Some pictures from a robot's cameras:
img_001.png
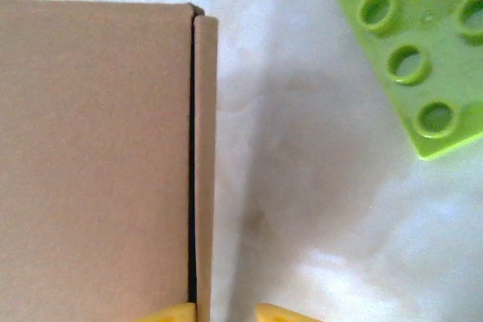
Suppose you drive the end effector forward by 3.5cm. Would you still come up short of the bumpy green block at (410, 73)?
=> no
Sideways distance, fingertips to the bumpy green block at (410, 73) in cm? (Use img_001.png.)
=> right 4.7
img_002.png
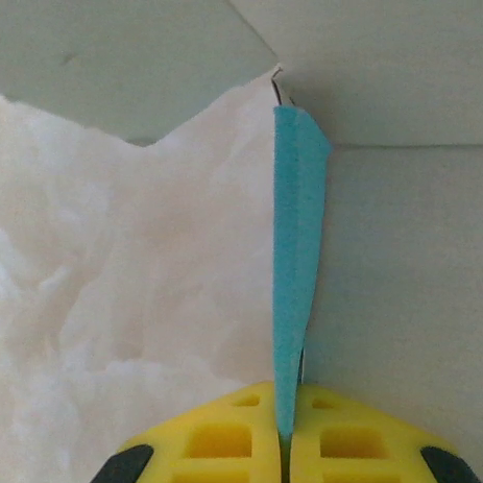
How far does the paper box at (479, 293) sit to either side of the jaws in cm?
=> right 3.8
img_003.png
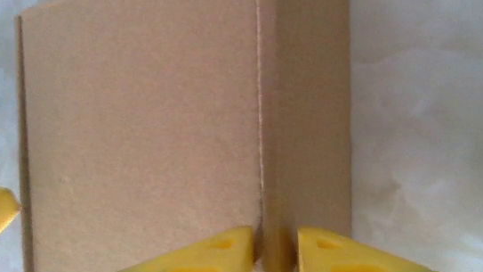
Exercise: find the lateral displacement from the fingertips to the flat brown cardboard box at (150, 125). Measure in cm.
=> left 4.0
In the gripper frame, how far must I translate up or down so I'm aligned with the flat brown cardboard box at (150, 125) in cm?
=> up 1.9
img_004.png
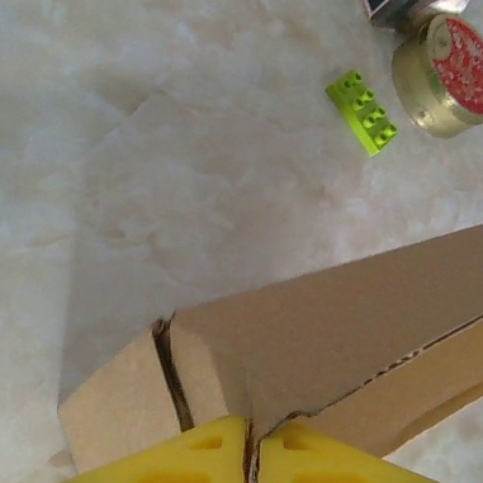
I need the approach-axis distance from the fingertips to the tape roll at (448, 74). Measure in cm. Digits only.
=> 36.2
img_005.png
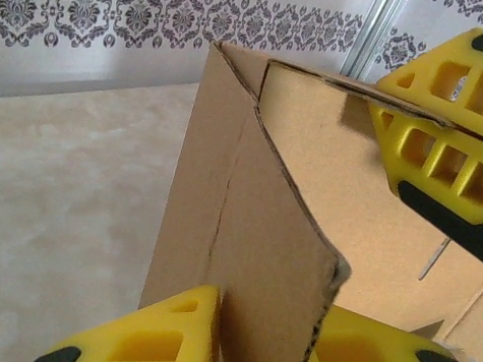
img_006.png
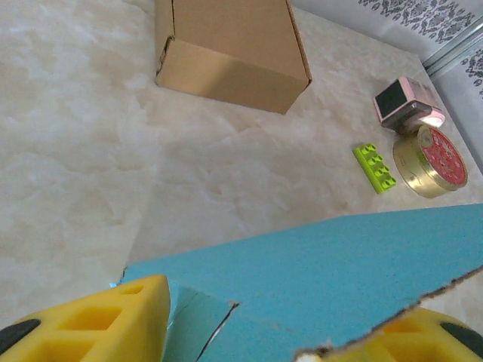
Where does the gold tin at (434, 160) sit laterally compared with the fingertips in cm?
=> right 25.6
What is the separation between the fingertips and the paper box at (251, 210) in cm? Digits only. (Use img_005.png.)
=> 2.6
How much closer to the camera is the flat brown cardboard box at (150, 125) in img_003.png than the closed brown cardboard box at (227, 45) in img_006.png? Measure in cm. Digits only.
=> 15.6
